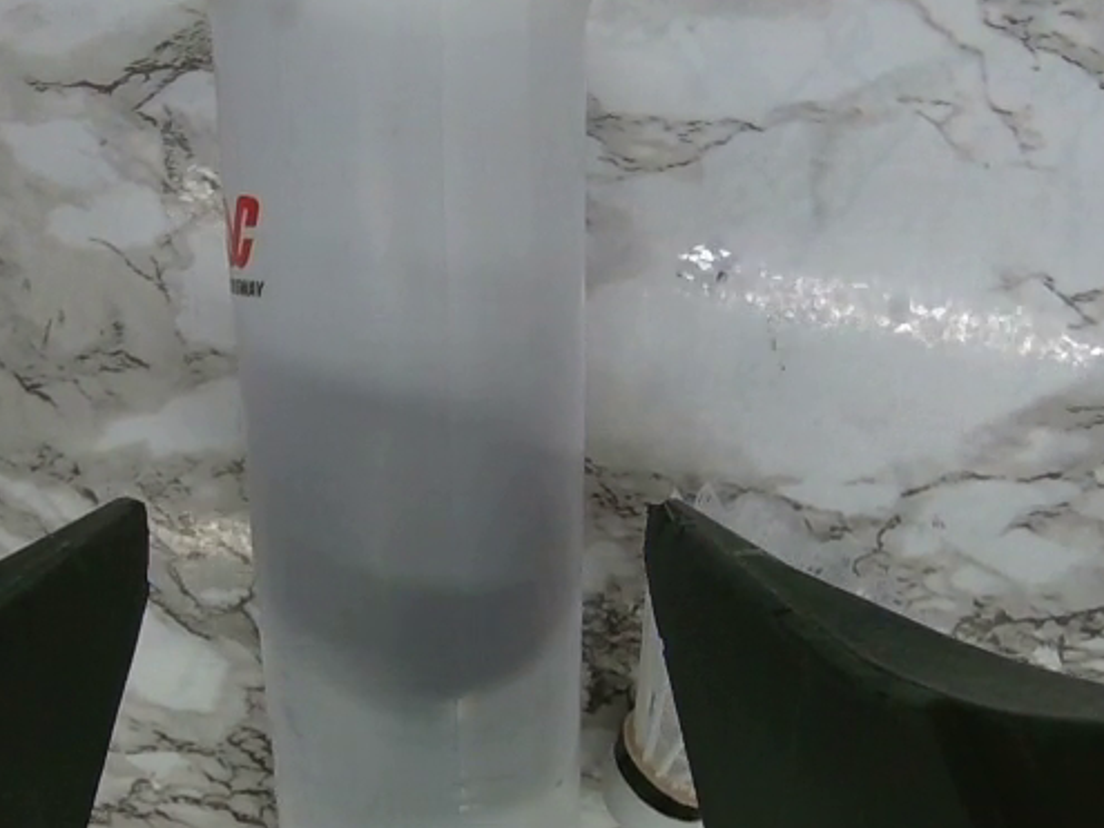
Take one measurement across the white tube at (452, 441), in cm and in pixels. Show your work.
Actual size ≈ 5.9 cm
Opposite edges: (248, 441), (583, 441)
Size in the image = 583 - 248 = 335 px
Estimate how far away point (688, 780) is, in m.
0.191
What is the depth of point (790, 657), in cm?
9.0
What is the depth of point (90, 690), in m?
0.123
